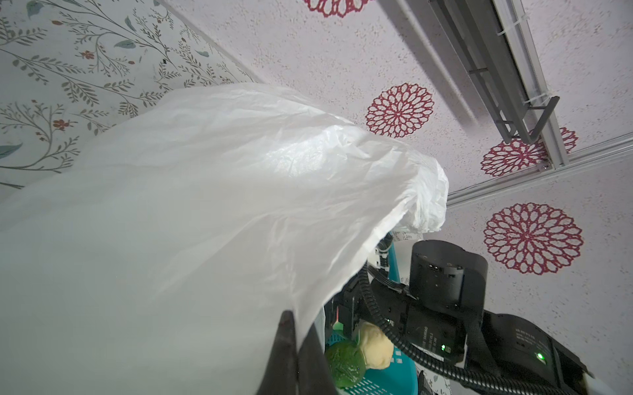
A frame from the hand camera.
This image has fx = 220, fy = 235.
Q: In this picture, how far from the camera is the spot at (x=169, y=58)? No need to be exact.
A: 16 inches
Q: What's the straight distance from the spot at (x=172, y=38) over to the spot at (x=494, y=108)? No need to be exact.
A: 25 inches
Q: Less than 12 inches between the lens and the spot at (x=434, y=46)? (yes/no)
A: no
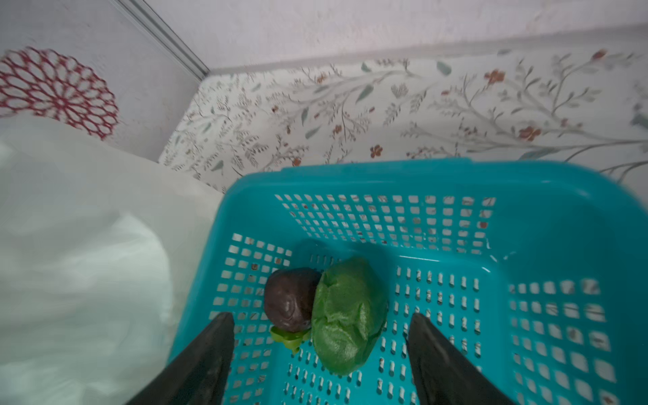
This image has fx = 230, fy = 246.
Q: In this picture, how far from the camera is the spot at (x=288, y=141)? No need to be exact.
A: 14 inches
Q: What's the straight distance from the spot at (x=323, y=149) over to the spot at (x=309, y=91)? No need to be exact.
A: 5 inches
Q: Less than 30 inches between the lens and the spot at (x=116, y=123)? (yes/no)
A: yes
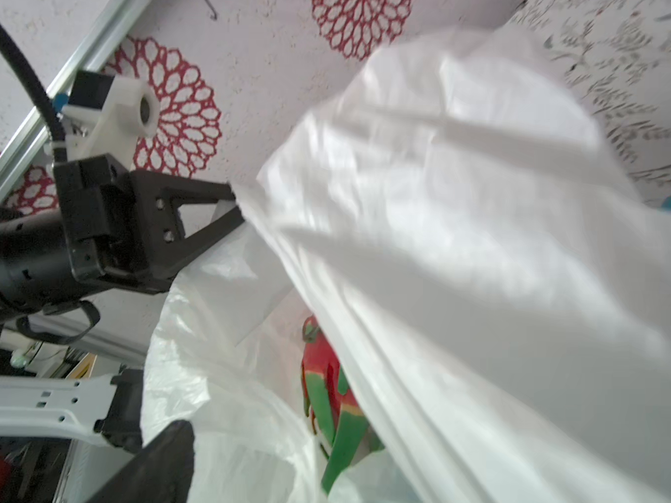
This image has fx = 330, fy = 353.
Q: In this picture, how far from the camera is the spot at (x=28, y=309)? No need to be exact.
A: 8 inches
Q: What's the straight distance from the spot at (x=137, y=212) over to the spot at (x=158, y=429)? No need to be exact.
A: 5 inches
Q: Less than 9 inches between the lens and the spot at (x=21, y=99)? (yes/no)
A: no
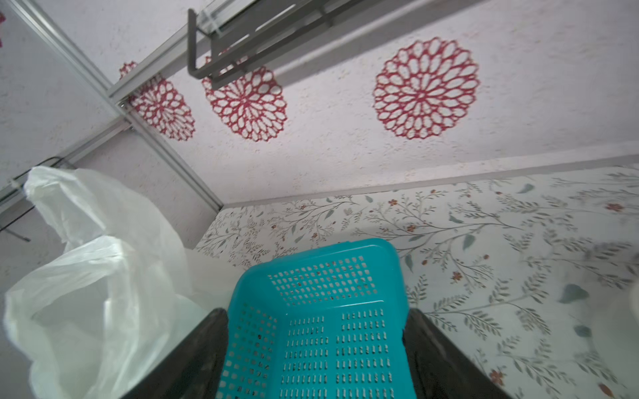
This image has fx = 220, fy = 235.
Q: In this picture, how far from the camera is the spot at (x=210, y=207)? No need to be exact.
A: 33 inches
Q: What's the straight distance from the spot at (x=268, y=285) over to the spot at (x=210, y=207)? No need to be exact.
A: 23 inches
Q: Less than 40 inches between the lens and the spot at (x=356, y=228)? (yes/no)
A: yes
